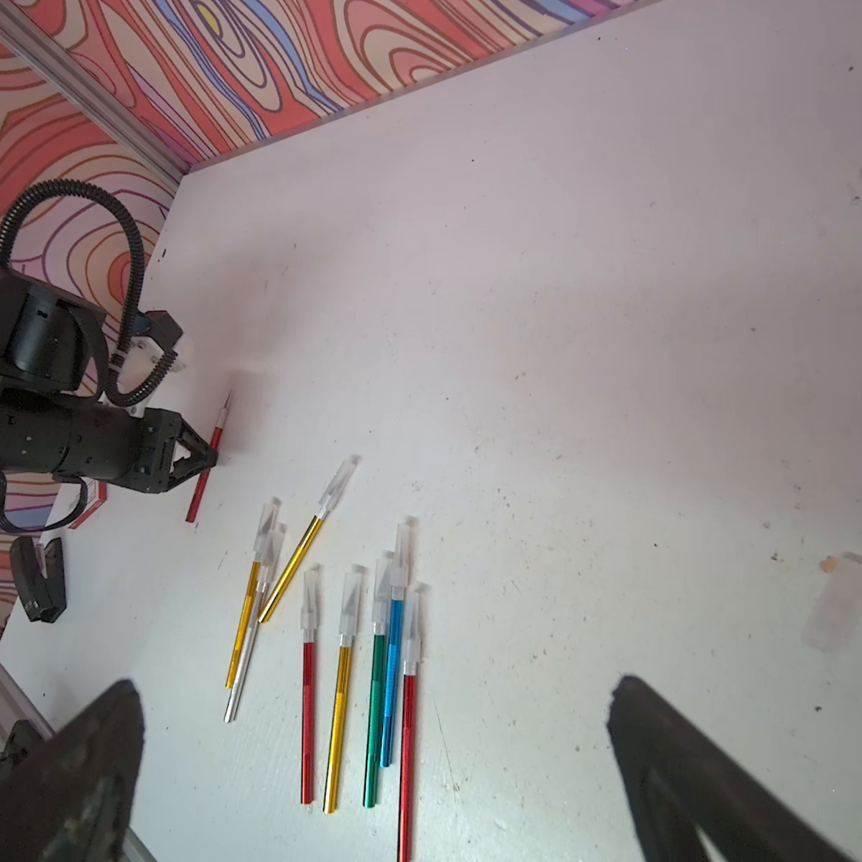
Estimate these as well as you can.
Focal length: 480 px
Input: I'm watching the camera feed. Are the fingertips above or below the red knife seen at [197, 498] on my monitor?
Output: Below
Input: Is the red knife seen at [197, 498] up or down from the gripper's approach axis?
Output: down
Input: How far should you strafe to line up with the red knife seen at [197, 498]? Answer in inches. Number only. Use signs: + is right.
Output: -7.6
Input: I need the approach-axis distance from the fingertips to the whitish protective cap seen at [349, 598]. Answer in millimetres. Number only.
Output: 206
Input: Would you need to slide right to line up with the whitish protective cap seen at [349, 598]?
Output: No
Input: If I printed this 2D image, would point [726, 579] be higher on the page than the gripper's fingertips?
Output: Yes
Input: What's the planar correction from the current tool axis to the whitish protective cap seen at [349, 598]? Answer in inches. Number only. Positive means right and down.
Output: [-1.0, 6.9]
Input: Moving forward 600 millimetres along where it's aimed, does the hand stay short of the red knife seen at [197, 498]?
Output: No
